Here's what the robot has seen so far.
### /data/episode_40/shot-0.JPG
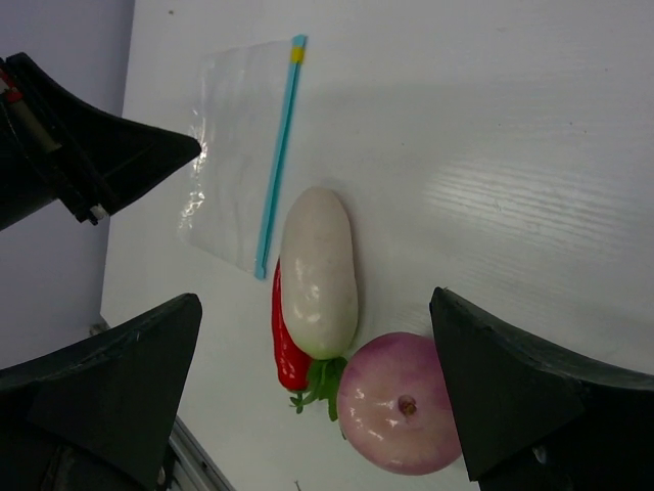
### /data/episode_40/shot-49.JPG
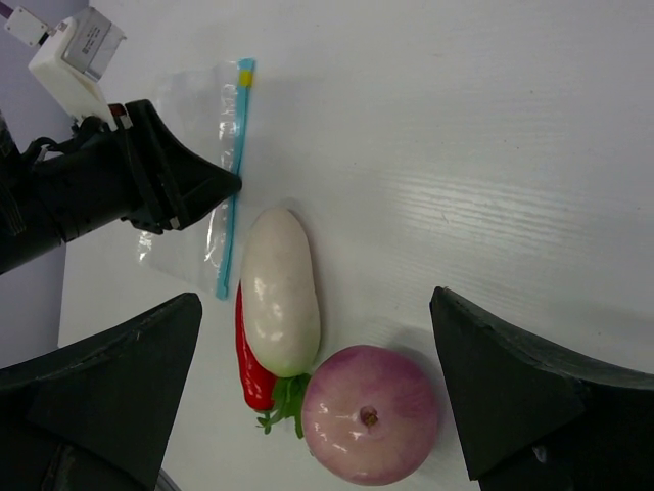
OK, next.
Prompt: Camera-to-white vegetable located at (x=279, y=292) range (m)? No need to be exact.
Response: 0.28

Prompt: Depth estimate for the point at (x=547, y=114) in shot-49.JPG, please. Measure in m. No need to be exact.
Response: 0.21

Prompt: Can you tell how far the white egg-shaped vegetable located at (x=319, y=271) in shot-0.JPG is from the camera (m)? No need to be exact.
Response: 0.28

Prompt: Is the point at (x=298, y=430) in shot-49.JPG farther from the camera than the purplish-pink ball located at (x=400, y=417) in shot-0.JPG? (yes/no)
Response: yes

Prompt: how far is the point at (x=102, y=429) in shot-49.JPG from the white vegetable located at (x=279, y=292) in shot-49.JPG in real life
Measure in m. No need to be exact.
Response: 0.20

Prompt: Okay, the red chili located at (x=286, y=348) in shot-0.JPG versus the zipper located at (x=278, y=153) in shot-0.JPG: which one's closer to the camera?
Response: red chili

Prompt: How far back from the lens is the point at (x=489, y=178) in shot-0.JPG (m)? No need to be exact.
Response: 0.24

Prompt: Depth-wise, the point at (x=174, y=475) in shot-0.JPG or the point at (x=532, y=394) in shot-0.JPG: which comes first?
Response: point at (x=532, y=394) in shot-0.JPG

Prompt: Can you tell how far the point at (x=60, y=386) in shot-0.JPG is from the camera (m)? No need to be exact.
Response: 0.07

